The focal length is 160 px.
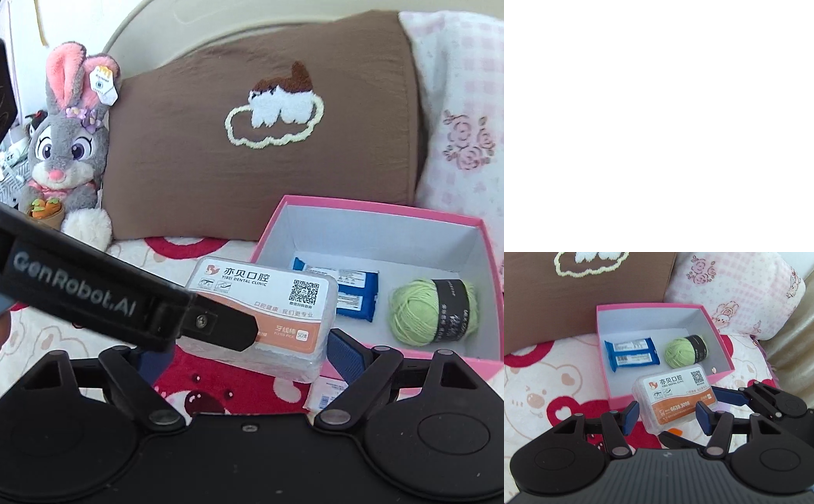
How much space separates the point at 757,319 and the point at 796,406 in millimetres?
529

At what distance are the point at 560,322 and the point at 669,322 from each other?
29.8cm

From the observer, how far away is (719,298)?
0.406m

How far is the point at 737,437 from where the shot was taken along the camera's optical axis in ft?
1.313

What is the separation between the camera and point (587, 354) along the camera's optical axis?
37.1 centimetres

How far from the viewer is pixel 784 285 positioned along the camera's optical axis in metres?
0.376

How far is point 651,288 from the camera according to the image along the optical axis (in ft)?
1.093

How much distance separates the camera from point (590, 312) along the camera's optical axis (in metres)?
0.318

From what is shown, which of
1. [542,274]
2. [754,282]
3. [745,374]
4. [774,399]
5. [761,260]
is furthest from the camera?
[745,374]

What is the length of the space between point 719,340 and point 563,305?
384 mm

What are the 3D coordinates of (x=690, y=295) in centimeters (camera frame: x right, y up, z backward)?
(8.3, 22.5, -39.2)

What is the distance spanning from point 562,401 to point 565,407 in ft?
0.047

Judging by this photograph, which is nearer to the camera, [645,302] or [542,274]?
[542,274]

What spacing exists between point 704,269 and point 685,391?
1.113 ft

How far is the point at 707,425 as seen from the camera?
0.106 meters

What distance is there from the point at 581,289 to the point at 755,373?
1.990 feet

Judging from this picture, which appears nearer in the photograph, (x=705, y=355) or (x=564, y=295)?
(x=564, y=295)

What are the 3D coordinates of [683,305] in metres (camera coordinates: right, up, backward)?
(0.063, 0.189, -0.386)

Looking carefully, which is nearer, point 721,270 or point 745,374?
point 721,270

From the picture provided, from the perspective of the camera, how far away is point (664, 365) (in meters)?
0.423

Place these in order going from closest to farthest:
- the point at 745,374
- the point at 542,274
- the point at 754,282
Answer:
the point at 542,274 → the point at 754,282 → the point at 745,374

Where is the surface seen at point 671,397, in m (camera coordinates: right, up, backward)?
(0.012, -0.019, -0.154)

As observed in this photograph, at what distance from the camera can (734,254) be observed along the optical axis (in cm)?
28.5
